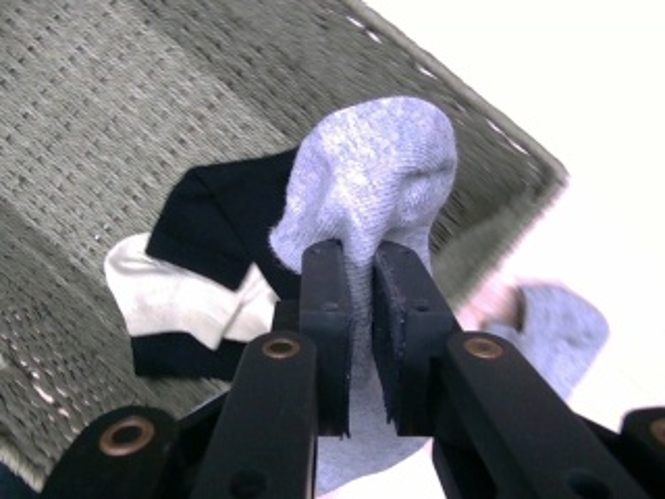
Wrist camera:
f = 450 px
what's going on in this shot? A black two-jaw gripper is pinching a light grey sock over a grey woven basket that has black and cream fabric items in it, with another greyish item lying outside on a white surface.
What distance separates the grey sock near (375,173) from the camera? [cm] Number only. 10.6
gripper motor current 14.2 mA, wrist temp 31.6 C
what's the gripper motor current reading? The gripper motor current is 14.2 mA.
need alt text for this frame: A black gripper holding a grey sock above a woven basket.
